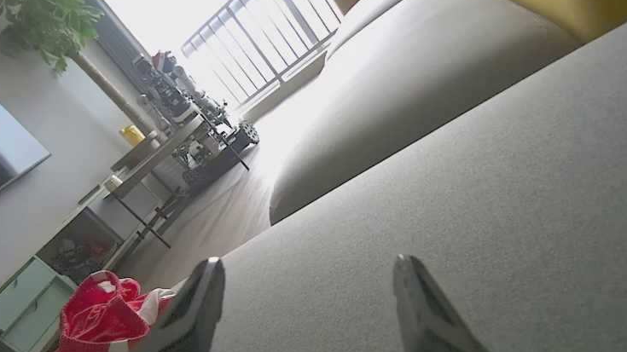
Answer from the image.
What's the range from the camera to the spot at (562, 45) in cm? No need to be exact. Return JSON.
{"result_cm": 61}

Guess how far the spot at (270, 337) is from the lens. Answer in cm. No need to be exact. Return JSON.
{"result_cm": 34}

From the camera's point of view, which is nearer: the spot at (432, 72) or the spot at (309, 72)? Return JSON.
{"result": "spot at (432, 72)"}

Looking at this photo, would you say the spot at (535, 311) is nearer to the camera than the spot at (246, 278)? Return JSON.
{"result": true}

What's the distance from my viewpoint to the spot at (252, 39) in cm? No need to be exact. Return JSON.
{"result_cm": 418}

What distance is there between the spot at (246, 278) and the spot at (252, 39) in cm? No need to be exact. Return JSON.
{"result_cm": 399}

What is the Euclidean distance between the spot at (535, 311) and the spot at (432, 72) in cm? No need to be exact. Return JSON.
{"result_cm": 55}

